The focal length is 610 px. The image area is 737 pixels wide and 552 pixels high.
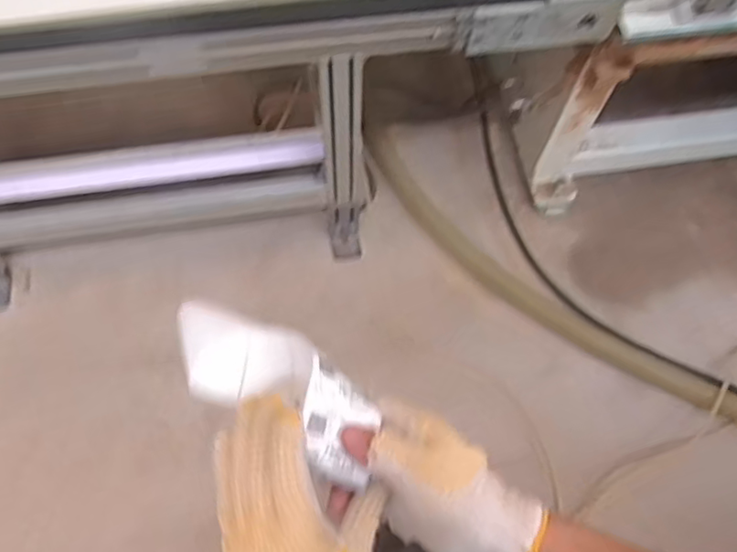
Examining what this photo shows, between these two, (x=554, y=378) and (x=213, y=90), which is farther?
(x=213, y=90)

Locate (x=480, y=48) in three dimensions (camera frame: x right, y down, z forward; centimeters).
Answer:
(20.5, -41.5, 110.6)

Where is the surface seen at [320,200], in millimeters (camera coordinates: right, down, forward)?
(-124, -195, 1564)

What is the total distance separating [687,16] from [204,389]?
3.929ft

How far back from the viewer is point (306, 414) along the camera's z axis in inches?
16.10

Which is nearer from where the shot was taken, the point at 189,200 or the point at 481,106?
the point at 189,200

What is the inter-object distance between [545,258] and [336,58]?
2.793 ft

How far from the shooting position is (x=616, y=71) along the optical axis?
129.2 cm

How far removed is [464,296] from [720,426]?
2.192 feet

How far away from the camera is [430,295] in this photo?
5.308ft

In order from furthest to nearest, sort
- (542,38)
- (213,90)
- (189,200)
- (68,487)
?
1. (213,90)
2. (189,200)
3. (68,487)
4. (542,38)

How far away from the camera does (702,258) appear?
5.427 ft

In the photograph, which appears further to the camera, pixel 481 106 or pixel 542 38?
pixel 481 106

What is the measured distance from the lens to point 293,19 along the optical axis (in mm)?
1037

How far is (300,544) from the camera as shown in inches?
14.75

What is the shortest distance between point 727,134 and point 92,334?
184.5cm

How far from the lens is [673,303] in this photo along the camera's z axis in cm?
158.5

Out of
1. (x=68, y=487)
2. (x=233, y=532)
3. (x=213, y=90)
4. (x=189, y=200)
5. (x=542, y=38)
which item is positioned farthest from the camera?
(x=213, y=90)

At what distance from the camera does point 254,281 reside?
5.334 ft

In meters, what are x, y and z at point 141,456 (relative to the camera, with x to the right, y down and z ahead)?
(-0.527, 0.419, 1.405)

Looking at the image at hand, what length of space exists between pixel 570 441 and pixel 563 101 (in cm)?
80.6

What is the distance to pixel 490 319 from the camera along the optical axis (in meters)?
1.586

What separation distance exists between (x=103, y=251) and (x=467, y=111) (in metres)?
1.101
